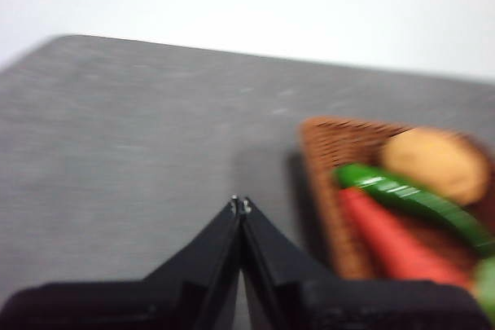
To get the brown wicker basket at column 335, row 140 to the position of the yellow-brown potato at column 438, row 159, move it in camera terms 7.8 centimetres right, 1.6 centimetres down and 5.6 centimetres back.
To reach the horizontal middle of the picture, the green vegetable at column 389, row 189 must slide left.
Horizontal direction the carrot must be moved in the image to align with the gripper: left.
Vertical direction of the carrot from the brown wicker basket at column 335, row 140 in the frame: down
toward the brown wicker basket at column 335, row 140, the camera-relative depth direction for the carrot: farther
